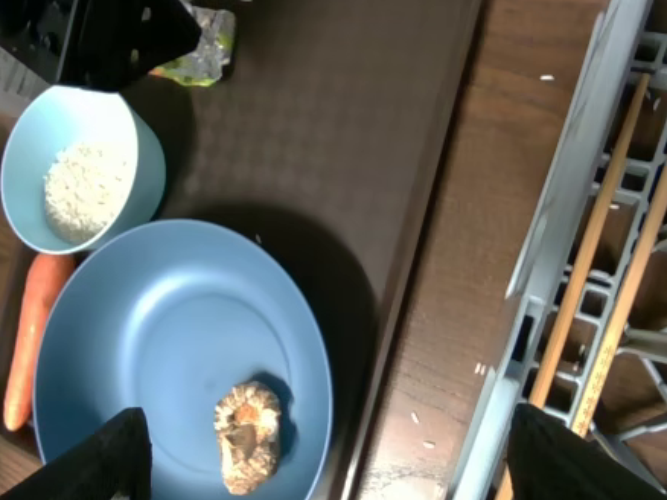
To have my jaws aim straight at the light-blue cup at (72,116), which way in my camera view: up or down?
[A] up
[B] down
[A] up
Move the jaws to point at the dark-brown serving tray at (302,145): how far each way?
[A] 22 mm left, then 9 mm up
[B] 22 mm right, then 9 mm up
[A] 22 mm left, then 9 mm up
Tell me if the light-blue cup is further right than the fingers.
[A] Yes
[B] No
[B] No
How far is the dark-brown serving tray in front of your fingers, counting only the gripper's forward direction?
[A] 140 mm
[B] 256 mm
[B] 256 mm
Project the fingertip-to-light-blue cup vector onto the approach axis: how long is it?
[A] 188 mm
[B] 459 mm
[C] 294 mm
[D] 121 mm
[C] 294 mm
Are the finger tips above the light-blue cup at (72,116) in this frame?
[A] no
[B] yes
[A] no
